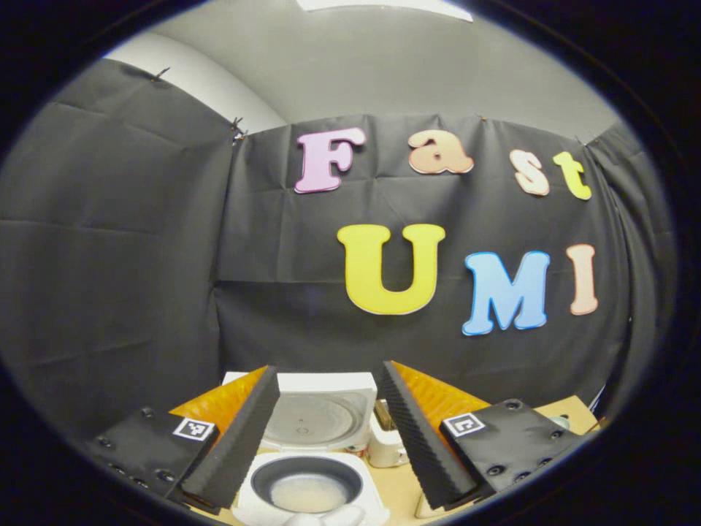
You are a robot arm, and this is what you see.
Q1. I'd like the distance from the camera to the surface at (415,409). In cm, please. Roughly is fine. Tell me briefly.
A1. 9 cm.

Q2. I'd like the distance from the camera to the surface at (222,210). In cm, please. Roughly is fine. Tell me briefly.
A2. 96 cm.

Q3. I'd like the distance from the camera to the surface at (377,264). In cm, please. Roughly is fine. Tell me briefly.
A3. 79 cm.

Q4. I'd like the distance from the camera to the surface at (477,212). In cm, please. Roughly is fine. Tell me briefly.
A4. 76 cm.

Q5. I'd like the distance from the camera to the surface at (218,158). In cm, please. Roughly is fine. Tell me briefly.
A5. 93 cm.

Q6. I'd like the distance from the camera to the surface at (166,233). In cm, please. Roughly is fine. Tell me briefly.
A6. 66 cm.

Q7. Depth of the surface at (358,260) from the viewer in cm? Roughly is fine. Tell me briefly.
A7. Approximately 81 cm.

